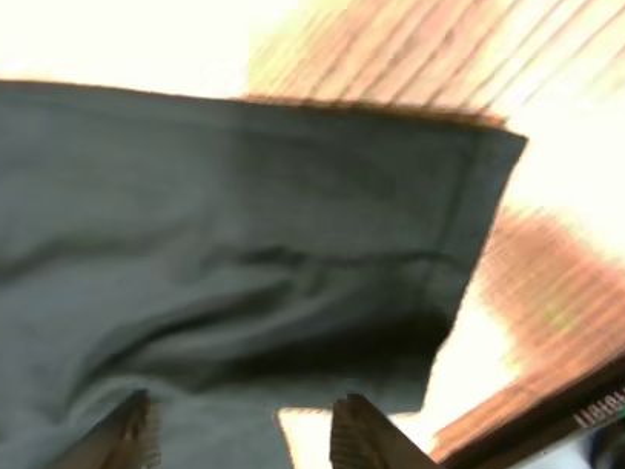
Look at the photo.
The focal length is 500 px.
Find the distance between the spot at pixel <489, 389> and the camera. Measure in m. No need to be exact. 0.27 m
Distance, the spot at pixel <112, 269> to the spot at pixel <301, 103>, in m? No need to be exact. 0.12 m
Work out how far the spot at pixel <112, 269> is from the camera's viewpoint. Measure in m. No need to be exact. 0.23 m
Could you estimate how far the spot at pixel <350, 245> is from the camera, in m? No need to be exact. 0.23 m
From where this photo was taken, how far away is the spot at pixel <301, 103>, in m? No need to be exact. 0.20 m
Give me the range from the camera to the spot at pixel <246, 143>. Measure in m. No need to be exact. 0.21 m
how far is the spot at pixel <489, 389> from the spot at pixel <350, 245> in real life
Measure in m. No need to be exact. 0.12 m
How much distance separates the camera from the spot at pixel <518, 126>, in m? No need to be exact. 0.21 m
